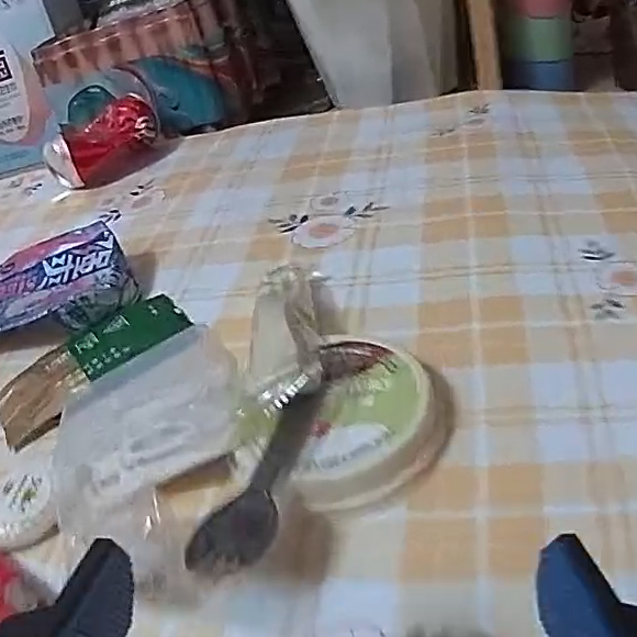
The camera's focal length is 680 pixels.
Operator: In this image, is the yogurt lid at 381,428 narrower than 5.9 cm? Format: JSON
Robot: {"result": true}
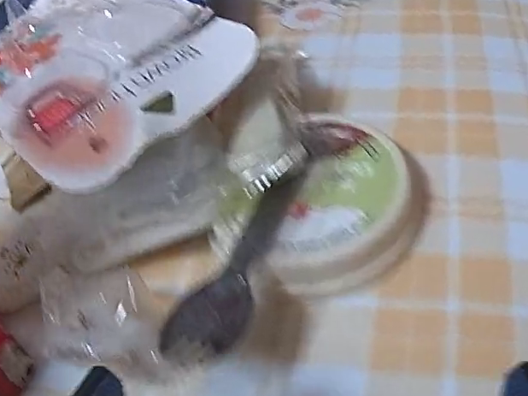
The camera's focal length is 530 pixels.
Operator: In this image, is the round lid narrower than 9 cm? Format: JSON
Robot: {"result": true}
